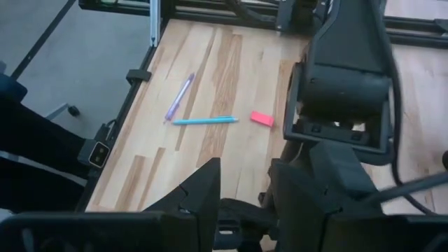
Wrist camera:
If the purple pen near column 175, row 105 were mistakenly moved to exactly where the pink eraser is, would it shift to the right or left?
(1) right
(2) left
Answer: (1) right
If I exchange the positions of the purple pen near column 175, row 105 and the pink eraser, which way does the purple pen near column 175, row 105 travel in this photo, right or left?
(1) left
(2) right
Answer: (2) right
